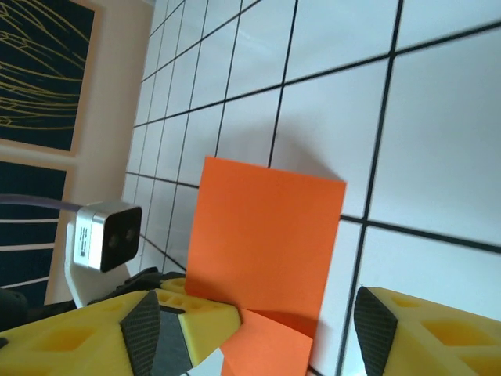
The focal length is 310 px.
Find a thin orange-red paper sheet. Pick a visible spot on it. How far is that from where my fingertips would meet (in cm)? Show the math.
Where the fingertips would meet: at (257, 305), depth ≈ 9.3 cm
Thin orange-red paper sheet: at (264, 225), depth ≈ 20.3 cm
Ahead = object depth − fingertip depth = 20.3 − 9.3 = 11.0 cm
Right of the fingertips ≈ 0.8 cm
Down from the fingertips ≈ -1.2 cm
Total distance = √(ahead² + right² + down²) = √(11.0² + 0.8² + (-1.2)²) = 11.1 cm
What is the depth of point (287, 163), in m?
0.24
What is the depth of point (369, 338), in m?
0.08
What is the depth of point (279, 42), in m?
0.28
